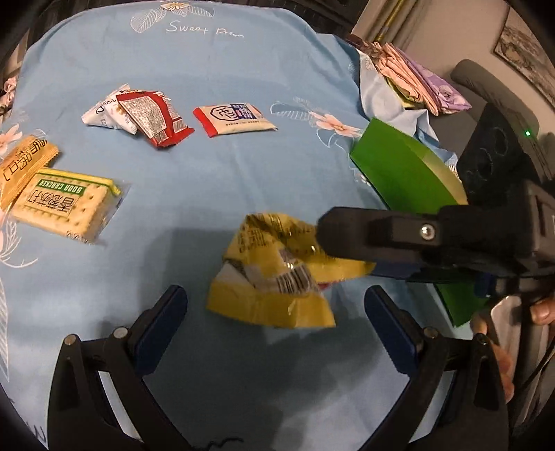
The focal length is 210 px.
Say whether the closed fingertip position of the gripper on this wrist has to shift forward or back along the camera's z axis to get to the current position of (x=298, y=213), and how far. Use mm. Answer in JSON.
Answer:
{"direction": "forward", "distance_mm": 47}

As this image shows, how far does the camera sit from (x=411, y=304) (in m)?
0.155

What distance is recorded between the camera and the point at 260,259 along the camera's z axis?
0.091m

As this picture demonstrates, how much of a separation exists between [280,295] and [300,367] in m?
0.054

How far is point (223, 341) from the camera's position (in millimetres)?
99

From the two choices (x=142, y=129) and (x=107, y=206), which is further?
(x=142, y=129)

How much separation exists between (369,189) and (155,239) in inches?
9.44

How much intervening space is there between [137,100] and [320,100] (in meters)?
0.430

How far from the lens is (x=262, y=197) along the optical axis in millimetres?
176

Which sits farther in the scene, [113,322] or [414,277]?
[414,277]

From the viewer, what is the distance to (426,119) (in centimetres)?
51.3

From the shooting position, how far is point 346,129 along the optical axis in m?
0.358

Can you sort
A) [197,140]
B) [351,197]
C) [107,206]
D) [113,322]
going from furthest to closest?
[351,197], [197,140], [107,206], [113,322]

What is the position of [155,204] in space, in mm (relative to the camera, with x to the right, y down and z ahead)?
(-89, -16, 136)

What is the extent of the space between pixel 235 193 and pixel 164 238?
0.069m

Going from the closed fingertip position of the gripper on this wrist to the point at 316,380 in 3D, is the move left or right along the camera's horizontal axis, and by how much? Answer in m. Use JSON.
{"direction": "right", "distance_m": 0.022}

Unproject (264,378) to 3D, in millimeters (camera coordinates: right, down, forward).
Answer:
(-7, 80, 92)

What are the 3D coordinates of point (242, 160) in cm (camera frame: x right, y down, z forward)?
(-3.4, -6.5, 19.9)

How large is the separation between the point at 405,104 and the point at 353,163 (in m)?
0.566

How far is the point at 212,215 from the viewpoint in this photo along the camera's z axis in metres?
0.149

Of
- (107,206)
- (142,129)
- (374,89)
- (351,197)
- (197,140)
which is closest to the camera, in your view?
(107,206)

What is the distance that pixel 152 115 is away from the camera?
154 mm

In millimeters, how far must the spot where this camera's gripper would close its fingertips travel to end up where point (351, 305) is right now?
57

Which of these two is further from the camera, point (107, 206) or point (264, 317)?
point (107, 206)

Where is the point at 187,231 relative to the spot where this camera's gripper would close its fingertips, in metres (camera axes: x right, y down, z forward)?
(-0.060, -0.032, 0.003)

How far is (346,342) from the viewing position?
0.387 feet

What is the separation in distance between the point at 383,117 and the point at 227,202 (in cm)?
57.9
